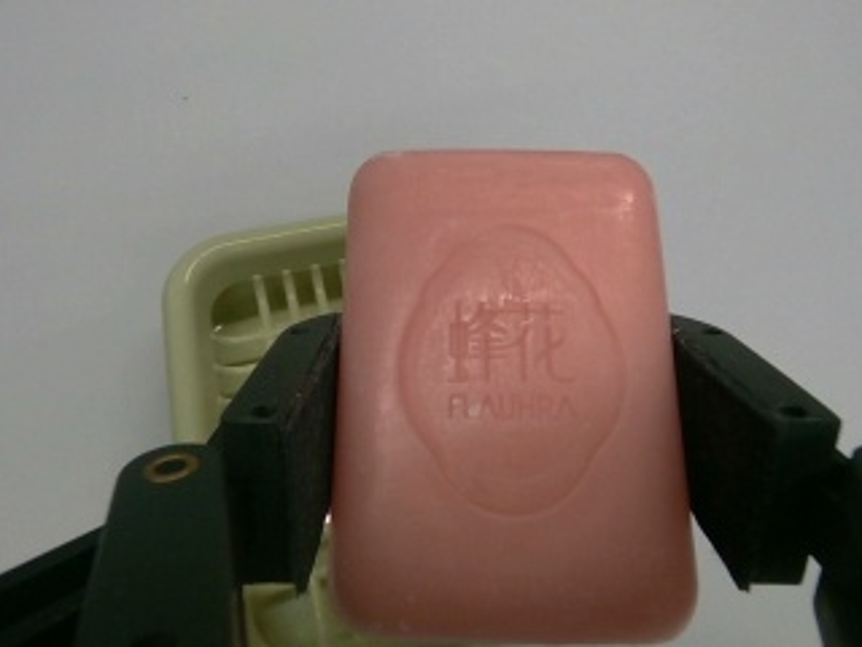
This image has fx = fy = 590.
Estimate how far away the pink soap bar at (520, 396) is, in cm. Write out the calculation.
Real size: about 4.8 cm
Opposite edges: (340, 396), (674, 396)
Apparent size = 674 - 340 = 334 px
Distance = focal length * real size / apparent size = 590 * 4.8 / 334 = 8.5 cm
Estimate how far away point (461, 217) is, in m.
0.087
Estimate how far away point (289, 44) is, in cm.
24.6
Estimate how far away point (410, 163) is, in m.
0.090
